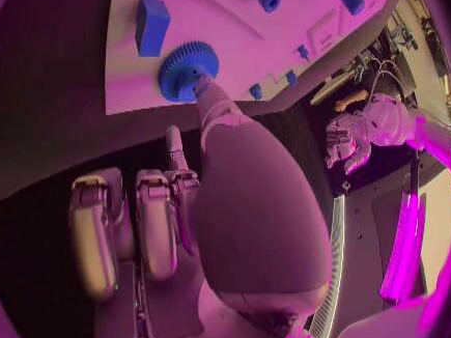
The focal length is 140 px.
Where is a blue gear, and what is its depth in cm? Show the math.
Position in the image: (181, 71)
Edge pixels: (164, 96), (210, 46)
Span in pixels = √((210 − 164)² + (96 − 46)²) = 68 px
True span ≈ 5.9 cm
Depth = focal length × true span / span in pixels = 140 × 5.9 / 68 = 12.1 cm
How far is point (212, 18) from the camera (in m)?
0.088
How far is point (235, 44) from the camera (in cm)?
12.6
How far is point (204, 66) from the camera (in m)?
0.124
